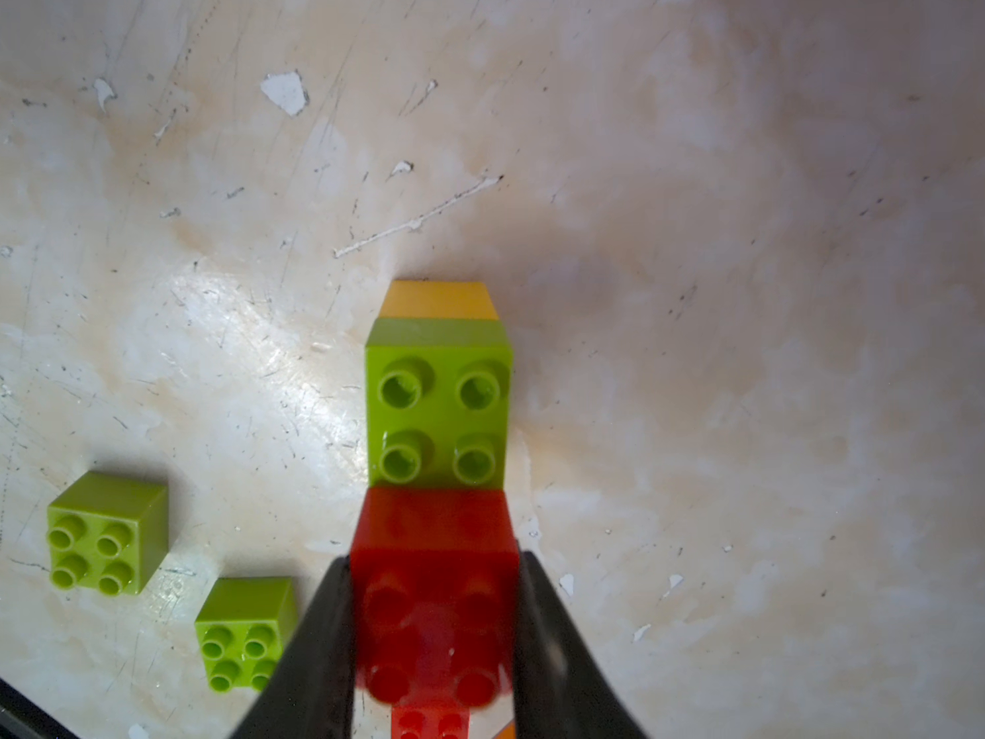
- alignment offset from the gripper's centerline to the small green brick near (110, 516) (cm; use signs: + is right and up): (-11.1, -3.6)
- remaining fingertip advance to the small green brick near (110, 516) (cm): 4.7
